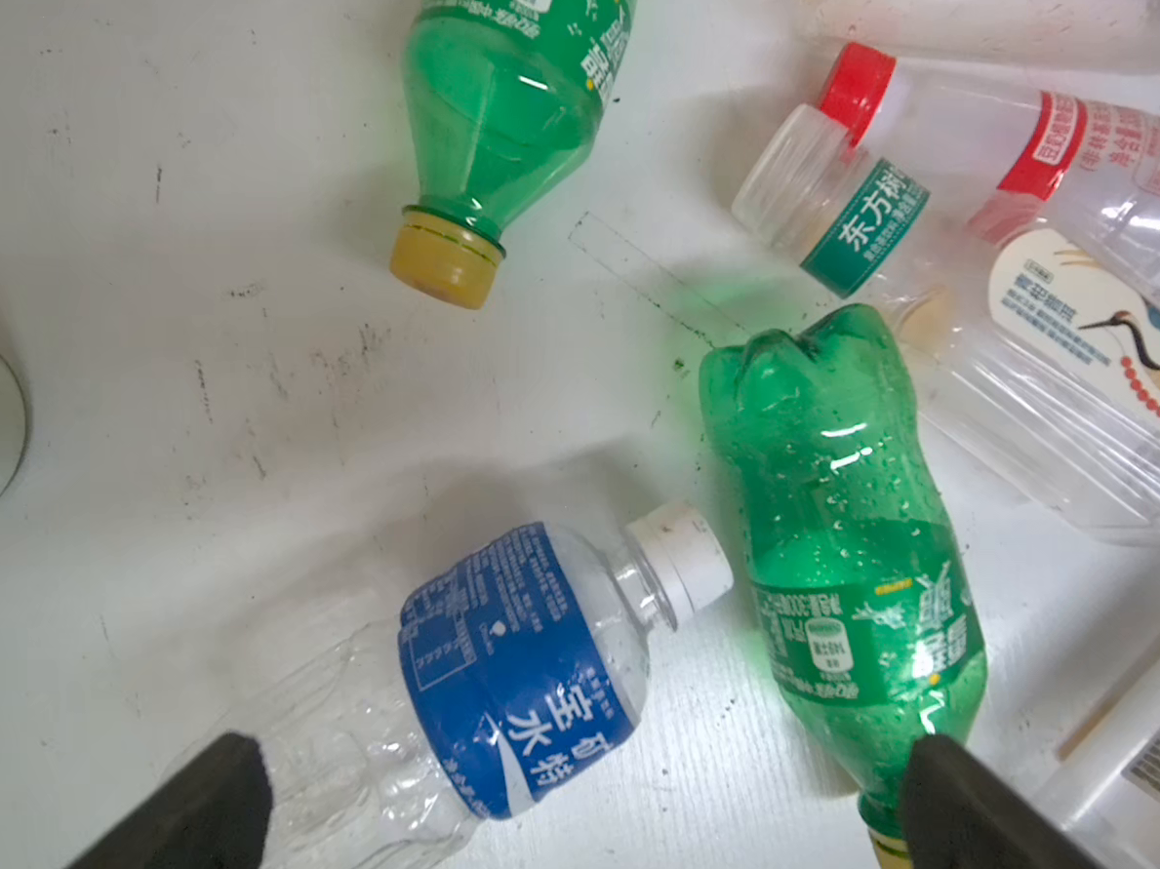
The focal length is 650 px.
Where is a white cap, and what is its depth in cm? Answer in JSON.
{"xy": [677, 541], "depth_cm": 18.7}
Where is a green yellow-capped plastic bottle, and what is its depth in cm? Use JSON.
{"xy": [527, 14], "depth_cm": 17.4}
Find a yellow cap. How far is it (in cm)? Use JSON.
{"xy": [449, 257], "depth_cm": 18.4}
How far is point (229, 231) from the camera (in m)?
0.22
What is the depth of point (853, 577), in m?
0.18
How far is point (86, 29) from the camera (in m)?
0.22
